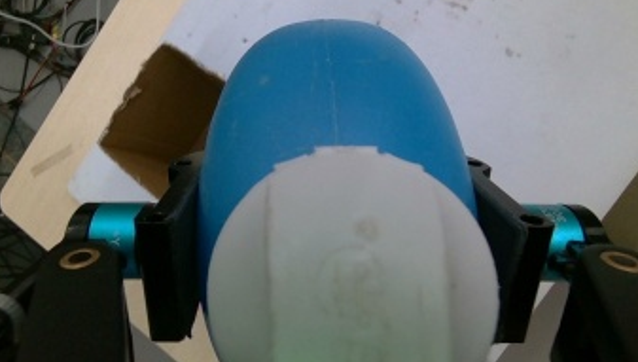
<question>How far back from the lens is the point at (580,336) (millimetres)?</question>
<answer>74</answer>
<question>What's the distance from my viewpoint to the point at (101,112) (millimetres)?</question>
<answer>497</answer>
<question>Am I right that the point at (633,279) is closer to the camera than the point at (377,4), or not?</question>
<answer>yes</answer>
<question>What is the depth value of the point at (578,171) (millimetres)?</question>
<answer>424</answer>
